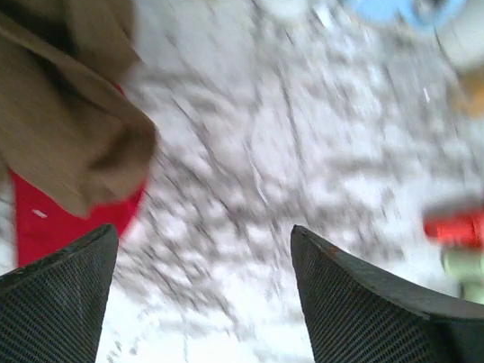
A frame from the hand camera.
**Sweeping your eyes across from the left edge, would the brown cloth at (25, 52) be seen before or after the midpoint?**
before

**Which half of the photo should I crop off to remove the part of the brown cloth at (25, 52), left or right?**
left

